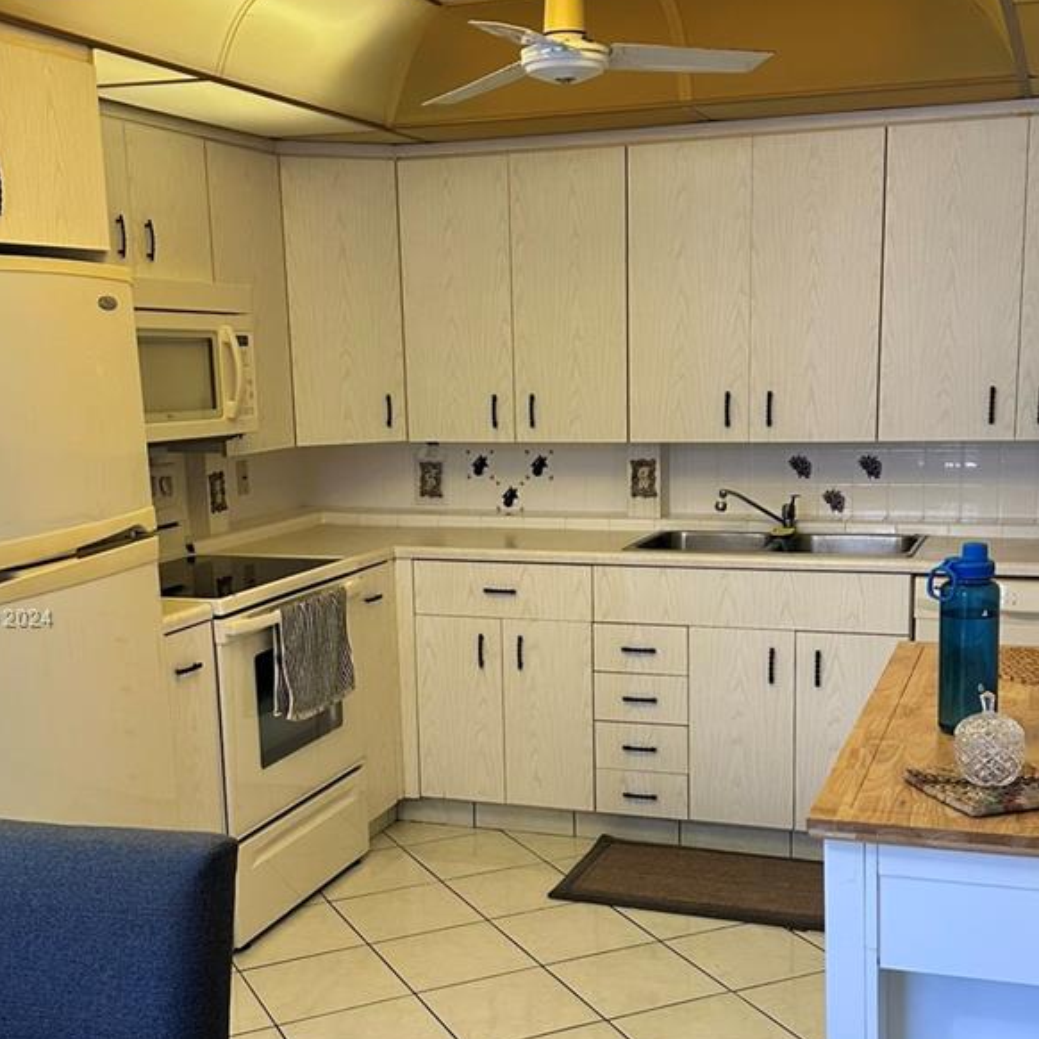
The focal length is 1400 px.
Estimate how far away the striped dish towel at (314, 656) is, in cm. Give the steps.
Opposite edges: (312, 594), (312, 722)
Physical size ≈ 37.1 cm
Size in the image = 722 − 594 = 128 px
Depth = focal length × physical size ÷ size in the image = 1400 × 37.1 ÷ 128 = 405.8 cm
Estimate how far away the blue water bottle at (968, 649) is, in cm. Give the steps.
Opposite edges: (961, 545), (975, 714)
Physical size ≈ 27.0 cm
Size in the image = √((975 − 961)² + (714 − 545)²) = 170 px
Depth = focal length × physical size ÷ size in the image = 1400 × 27.0 ÷ 170 = 222.4 cm
